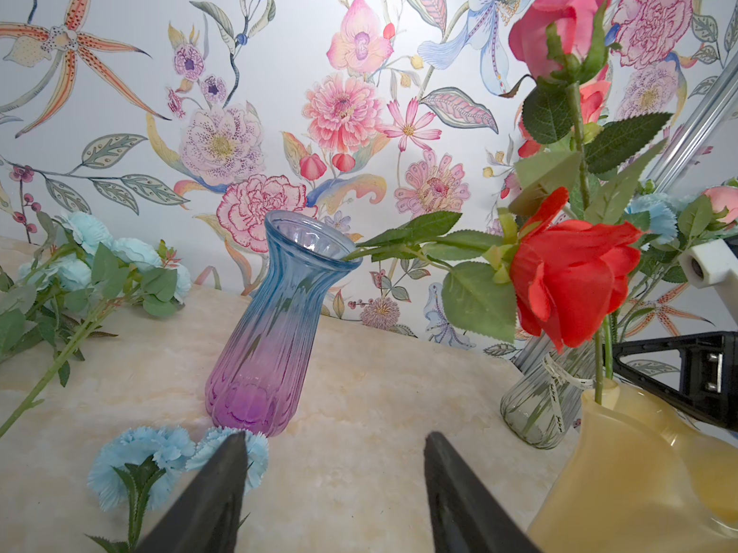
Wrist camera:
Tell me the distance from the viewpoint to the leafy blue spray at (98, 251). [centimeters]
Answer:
34.5 centimetres
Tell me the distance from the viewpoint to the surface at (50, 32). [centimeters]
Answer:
33.7 centimetres
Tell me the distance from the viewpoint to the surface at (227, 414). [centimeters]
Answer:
30.9 centimetres
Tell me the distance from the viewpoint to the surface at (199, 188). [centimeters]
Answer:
46.2 centimetres
